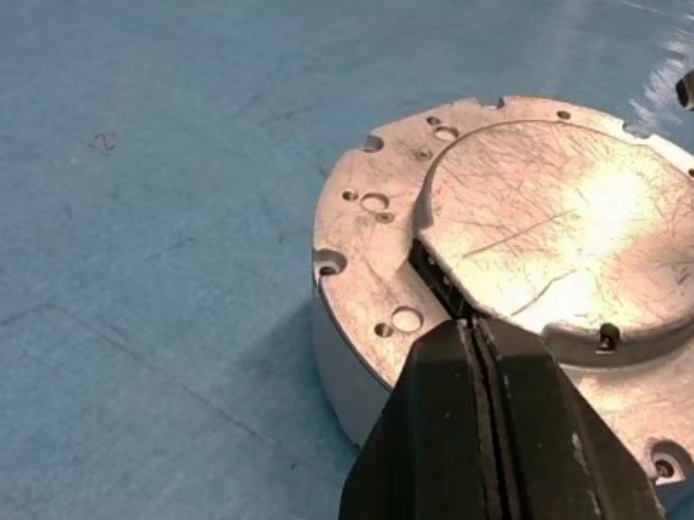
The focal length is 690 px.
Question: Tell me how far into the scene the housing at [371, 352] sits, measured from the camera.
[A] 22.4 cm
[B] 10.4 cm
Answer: [B] 10.4 cm

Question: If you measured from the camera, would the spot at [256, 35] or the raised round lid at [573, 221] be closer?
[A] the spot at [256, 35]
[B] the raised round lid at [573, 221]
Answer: [B] the raised round lid at [573, 221]

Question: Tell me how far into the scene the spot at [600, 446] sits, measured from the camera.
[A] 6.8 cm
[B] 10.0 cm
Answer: [A] 6.8 cm

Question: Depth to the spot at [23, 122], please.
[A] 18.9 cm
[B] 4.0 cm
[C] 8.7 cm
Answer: [A] 18.9 cm

